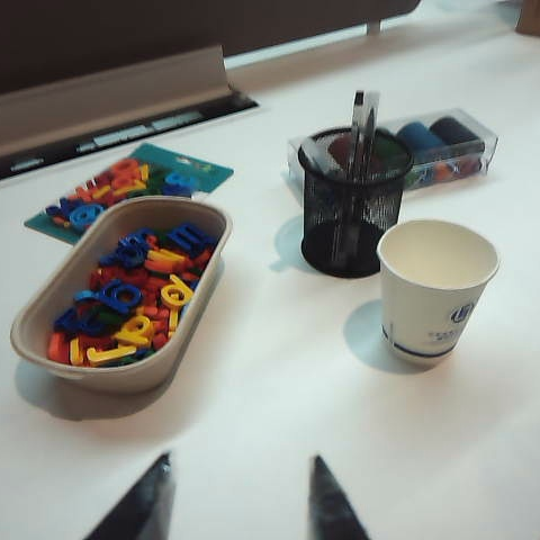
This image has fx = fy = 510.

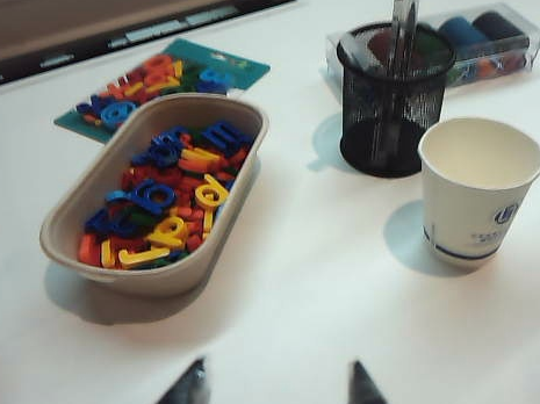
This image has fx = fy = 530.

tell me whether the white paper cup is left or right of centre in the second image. right
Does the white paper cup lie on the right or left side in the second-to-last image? right
